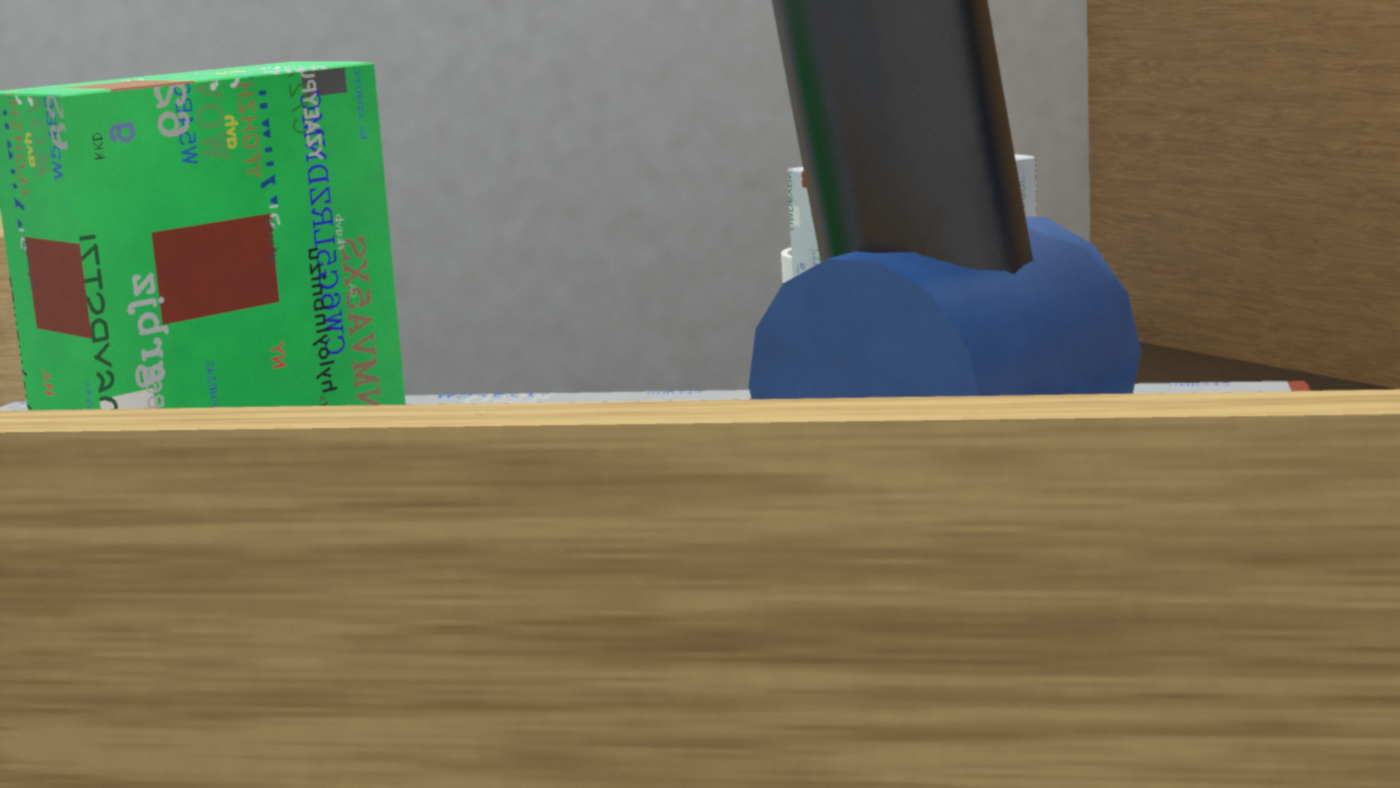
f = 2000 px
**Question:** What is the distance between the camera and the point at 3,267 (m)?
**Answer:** 2.23 m.

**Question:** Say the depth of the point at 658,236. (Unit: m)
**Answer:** 4.40 m.

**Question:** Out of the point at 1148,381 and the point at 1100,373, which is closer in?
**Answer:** The point at 1100,373.

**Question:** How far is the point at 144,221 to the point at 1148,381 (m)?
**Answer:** 4.01 m.

